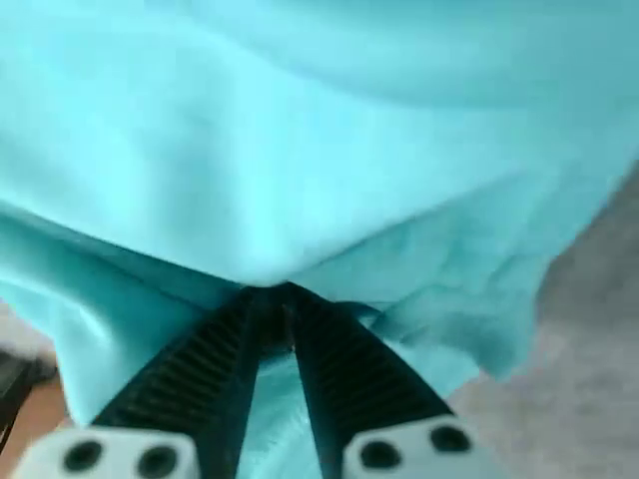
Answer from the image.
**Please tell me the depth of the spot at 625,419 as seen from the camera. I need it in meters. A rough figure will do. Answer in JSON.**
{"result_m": 0.12}

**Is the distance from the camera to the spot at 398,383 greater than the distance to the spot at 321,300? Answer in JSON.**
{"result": false}

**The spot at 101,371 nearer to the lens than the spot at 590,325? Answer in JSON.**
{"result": false}

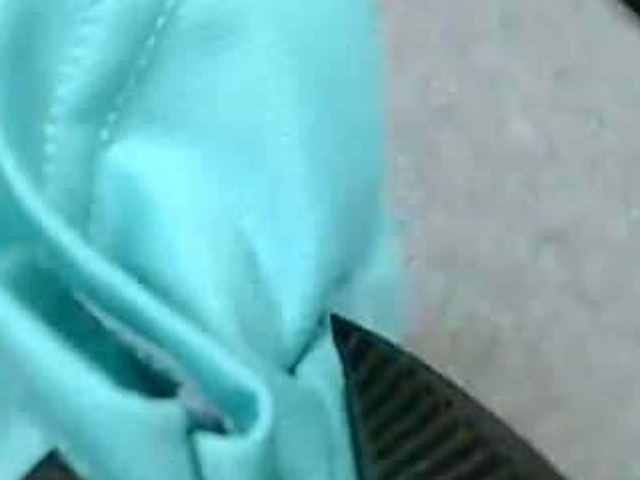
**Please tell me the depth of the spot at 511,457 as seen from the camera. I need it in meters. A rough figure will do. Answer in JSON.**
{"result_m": 0.10}

